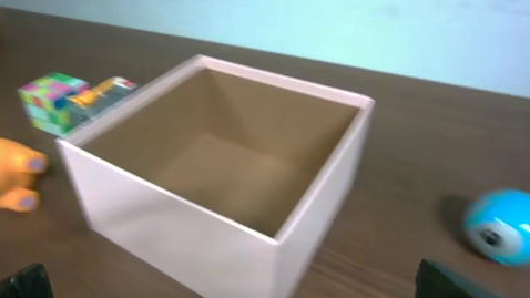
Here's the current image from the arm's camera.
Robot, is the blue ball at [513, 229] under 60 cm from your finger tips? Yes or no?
Yes
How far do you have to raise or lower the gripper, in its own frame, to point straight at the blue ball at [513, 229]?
9.3 cm down
